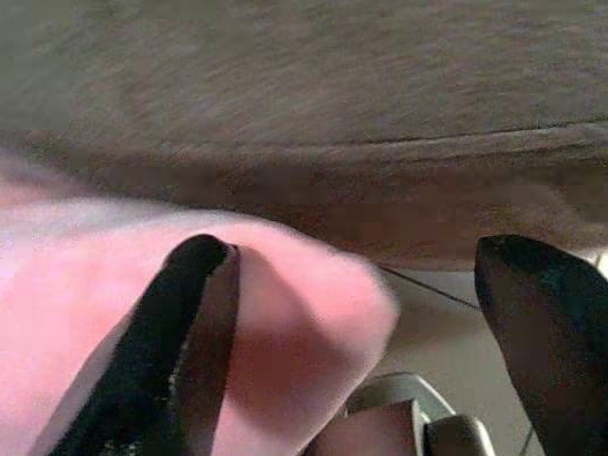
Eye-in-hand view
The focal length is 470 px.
Query: Would you say the spot at pixel [173, 138] is behind the spot at pixel [580, 114], depth-wise, from the camera's view?
Result: Yes
Query: The spot at pixel [379, 86] is how far from the camera?
Result: Approx. 112 millimeters
Query: How far does the camera sit from the spot at pixel [445, 120]?
Result: Approx. 115 millimeters
Query: Where along the depth axis is the spot at pixel [481, 260], counting from the camera?
Result: Approx. 102 millimeters
